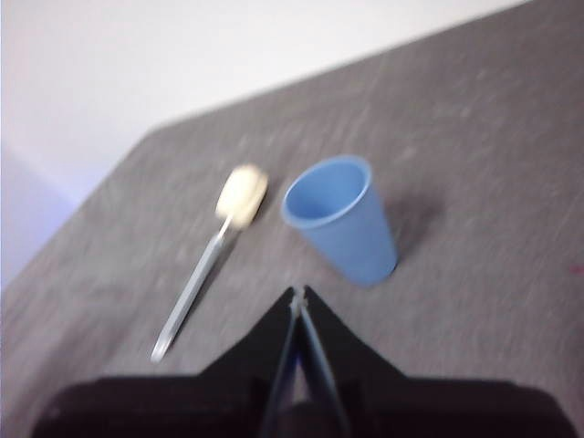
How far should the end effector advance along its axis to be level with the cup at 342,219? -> 0.184 meters forward.
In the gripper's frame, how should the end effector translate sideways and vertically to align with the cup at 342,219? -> You'd move 0.035 meters to the right and 0.045 meters down.
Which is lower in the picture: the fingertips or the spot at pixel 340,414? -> The spot at pixel 340,414 is lower in the picture.
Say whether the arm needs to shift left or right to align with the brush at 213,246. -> Pretty sure it's left.
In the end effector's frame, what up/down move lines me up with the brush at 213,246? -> It's 0.154 meters down in the gripper's frame.
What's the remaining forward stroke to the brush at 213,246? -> 0.364 meters forward.
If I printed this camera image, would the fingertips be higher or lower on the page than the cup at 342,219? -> The fingertips are lower in the camera image.
